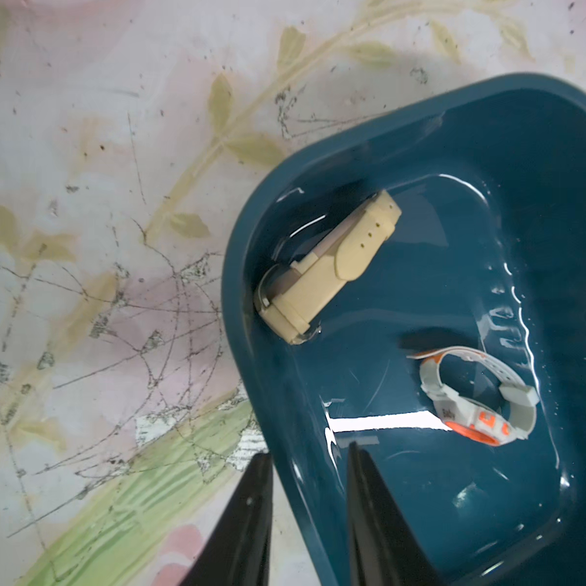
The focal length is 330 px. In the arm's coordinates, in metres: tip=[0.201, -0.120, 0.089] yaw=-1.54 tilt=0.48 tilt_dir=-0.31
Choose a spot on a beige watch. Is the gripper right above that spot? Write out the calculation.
Beige watch: pixel (325, 264)
Going straight down, the gripper lands at: (301, 440)
Gap right in the image ≈ 0.014 m
Gap up in the image ≈ 0.058 m
Image right, in the arm's axes = (cos(yaw), sin(yaw)) = (cos(-1.54), sin(-1.54)) = (0.031, -1.000)
Image up, in the arm's axes = (-sin(yaw), cos(yaw)) = (1.000, 0.031)
Move = gap right × image right + gap up × image up = 0.014 × (0.031, -1.000) + 0.058 × (1.000, 0.031) = (0.058, -0.012) m
Goal = tip + move = (0.201, -0.120) + (0.058, -0.012) = (0.259, -0.132) m
Distance to move = √(0.058² + (-0.012)²) = 0.059 m
Lined up (within 0.02 m)? 0.059 ≥ 0.02, so no
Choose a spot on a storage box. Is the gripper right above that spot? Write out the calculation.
Storage box: pixel (584, 227)
Going straight down, the gripper lands at: (301, 440)
Gap right in the image ≈ 0.129 m
Gap up in the image ≈ 0.073 m
Image right, in the arm's axes = (cos(yaw), sin(yaw)) = (cos(-1.54), sin(-1.54)) = (0.031, -1.000)
Image up, in the arm's axes = (-sin(yaw), cos(yaw)) = (1.000, 0.031)
Move = gap right × image right + gap up × image up = 0.129 × (0.031, -1.000) + 0.073 × (1.000, 0.031) = (0.077, -0.127) m
Goal = tip + move = (0.201, -0.120) + (0.077, -0.127) = (0.278, -0.247) m
Distance to move = √(0.077² + (-0.127)²) = 0.149 m
Lined up (within 0.02 m)? 0.149 ≥ 0.02, so no
